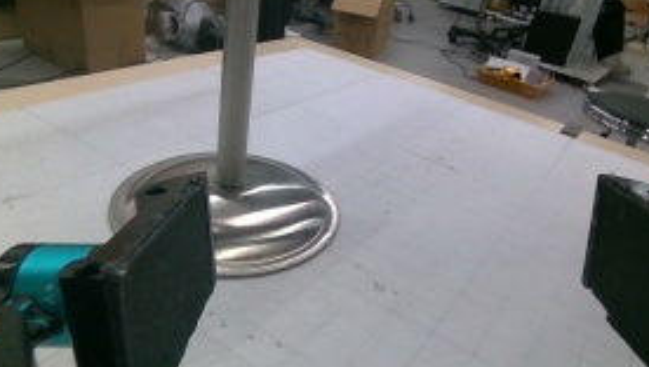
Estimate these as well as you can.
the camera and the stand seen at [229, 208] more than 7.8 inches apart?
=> Yes.
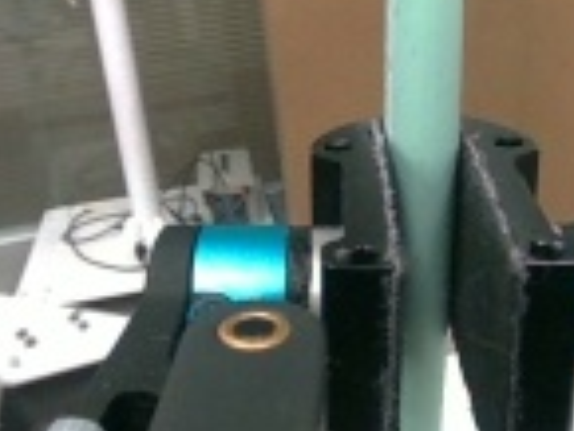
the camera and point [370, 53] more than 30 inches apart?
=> Yes.
